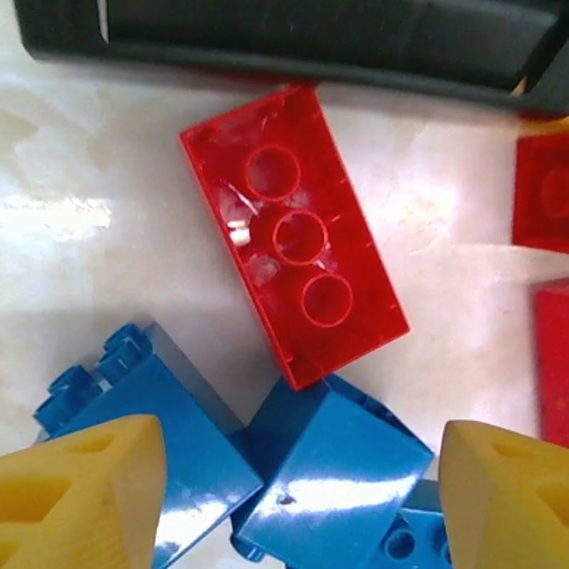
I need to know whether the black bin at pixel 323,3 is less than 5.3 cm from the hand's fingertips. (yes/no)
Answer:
No.
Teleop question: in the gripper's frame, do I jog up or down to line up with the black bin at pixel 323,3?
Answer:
Up.
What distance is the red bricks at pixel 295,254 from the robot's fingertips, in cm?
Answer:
approx 5.0 cm
